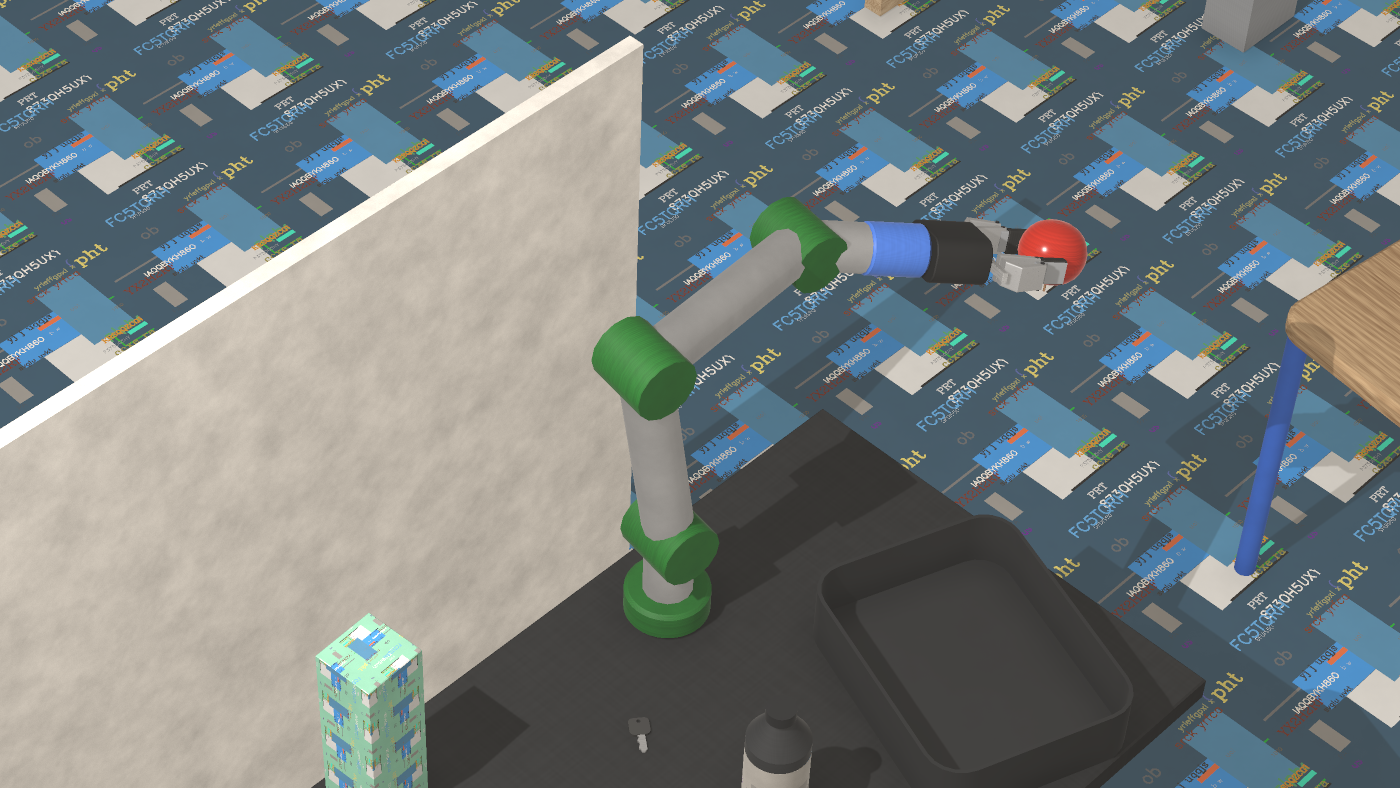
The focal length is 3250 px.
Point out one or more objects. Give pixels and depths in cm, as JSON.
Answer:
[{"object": "key", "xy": [640, 731], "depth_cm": 318.4}]

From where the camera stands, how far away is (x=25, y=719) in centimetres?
323.9

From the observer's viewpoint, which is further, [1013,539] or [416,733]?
[1013,539]

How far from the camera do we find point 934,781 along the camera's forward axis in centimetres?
310.2

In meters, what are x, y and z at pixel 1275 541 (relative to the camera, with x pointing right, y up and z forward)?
(0.763, -0.196, 4.305)

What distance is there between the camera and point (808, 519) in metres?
3.390

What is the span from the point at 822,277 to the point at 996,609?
38.6 centimetres

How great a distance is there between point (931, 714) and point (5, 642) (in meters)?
0.907

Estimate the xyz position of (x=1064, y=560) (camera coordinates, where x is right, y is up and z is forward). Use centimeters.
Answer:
(47.9, -21.9, 426.9)

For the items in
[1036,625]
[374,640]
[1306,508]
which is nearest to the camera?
[374,640]

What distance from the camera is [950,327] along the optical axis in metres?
4.565

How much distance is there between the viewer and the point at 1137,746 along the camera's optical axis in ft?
10.538

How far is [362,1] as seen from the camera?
5.020m

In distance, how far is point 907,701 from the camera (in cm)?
322.2

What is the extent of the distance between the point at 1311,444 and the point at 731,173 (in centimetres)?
94.5

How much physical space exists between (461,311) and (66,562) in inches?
20.53

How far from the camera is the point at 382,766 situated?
3.028 m

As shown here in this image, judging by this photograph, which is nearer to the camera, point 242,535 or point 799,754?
point 799,754
